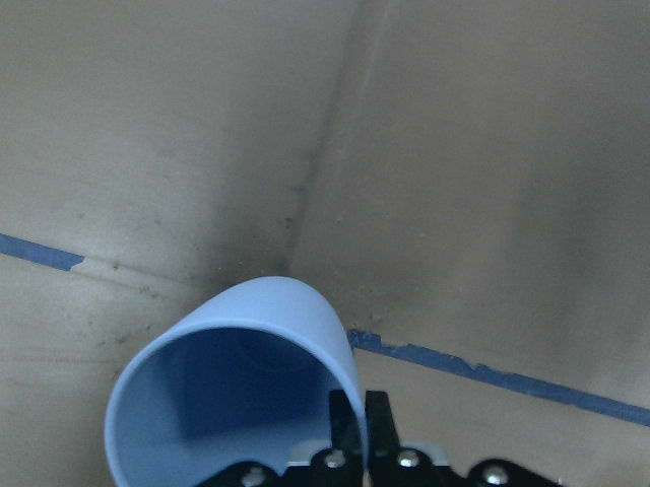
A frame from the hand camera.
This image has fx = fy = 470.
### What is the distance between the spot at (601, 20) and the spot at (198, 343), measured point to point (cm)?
About 26.6cm

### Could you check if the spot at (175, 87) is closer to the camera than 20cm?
No

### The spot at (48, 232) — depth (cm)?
About 25.0cm

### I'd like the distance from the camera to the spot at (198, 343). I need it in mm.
About 214mm

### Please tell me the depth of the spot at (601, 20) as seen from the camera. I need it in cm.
About 25.1cm

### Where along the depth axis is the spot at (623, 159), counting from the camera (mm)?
About 258mm

